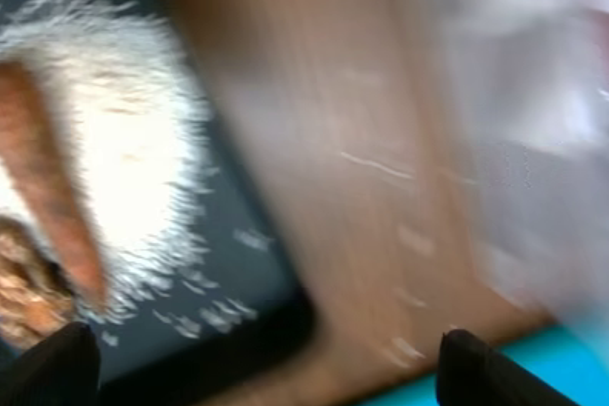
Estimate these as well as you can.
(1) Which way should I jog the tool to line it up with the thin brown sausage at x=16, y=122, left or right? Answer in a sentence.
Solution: In this image, the thin brown sausage sits on the gripper's left.
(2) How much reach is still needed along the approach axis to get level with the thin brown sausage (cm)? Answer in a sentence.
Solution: Ignoring sideways offset, the thin brown sausage is ahead of the fingertips along the gripper's pointing direction by 12.4 centimetres.
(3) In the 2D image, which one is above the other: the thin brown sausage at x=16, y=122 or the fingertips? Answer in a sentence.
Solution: In the 2D image, the thin brown sausage at x=16, y=122 is above the fingertips.
